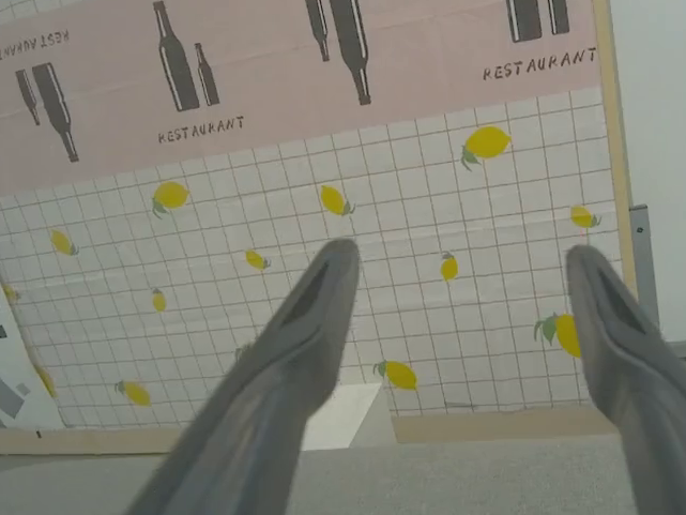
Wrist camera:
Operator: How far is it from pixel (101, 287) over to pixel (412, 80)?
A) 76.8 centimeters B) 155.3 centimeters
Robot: A) 76.8 centimeters
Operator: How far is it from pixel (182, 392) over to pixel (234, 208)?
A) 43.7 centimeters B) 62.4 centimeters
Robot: A) 43.7 centimeters
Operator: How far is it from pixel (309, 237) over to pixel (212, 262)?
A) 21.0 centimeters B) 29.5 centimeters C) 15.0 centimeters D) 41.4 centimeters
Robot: A) 21.0 centimeters
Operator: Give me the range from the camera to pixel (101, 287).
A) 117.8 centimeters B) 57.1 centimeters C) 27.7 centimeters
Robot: A) 117.8 centimeters
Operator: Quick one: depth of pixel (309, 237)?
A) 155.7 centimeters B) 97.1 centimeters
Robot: B) 97.1 centimeters
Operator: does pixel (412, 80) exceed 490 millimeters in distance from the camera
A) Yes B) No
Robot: A) Yes
